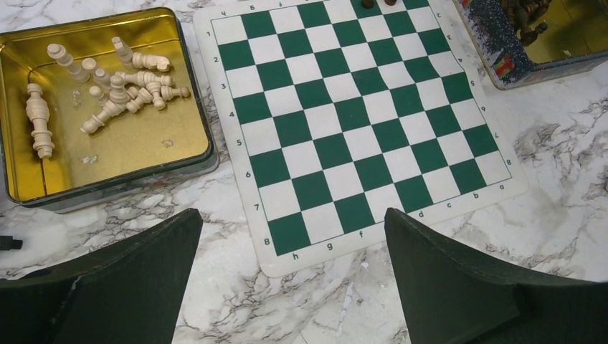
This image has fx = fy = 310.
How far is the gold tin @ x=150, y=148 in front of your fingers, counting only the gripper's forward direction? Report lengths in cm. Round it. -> 15 centimeters
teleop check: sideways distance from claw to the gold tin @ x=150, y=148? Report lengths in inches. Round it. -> left 6 inches
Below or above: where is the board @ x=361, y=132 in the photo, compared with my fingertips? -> above
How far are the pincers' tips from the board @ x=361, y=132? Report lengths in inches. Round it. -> 9 inches
